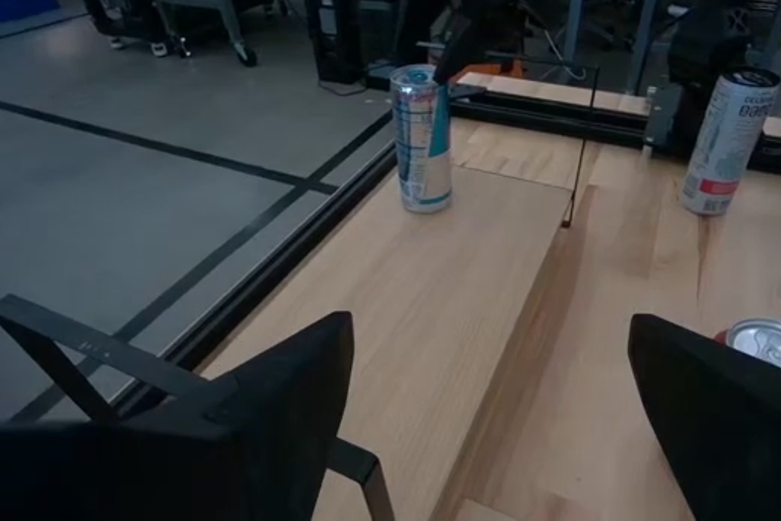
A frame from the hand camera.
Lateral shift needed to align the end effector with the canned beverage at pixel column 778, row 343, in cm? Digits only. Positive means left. -16.9
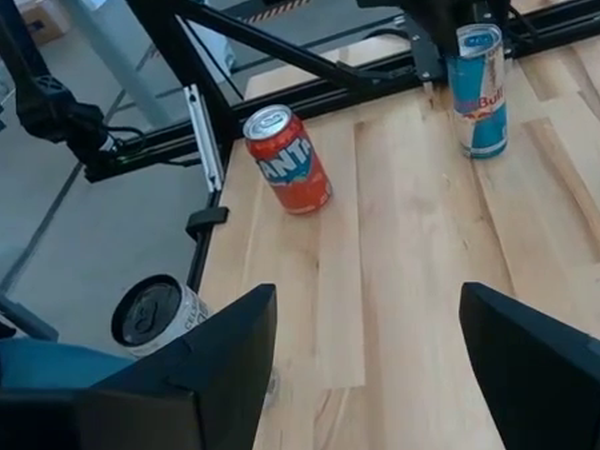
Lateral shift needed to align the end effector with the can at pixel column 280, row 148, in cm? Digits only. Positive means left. +6.6
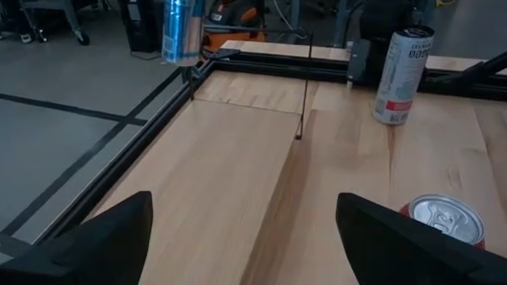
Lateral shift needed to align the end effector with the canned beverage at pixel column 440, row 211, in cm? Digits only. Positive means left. -17.1
